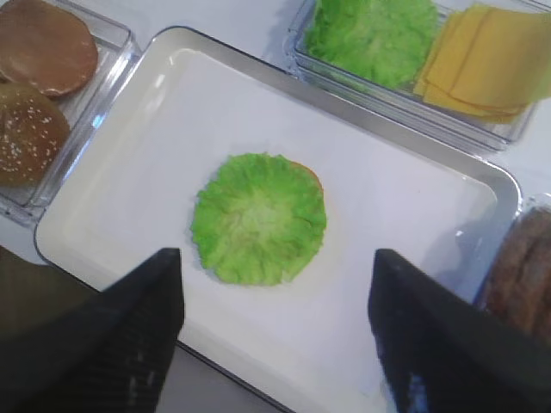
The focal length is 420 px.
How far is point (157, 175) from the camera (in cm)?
40.8
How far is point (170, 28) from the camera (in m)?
0.41
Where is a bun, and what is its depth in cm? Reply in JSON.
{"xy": [33, 125], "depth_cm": 37.9}
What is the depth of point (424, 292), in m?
0.09
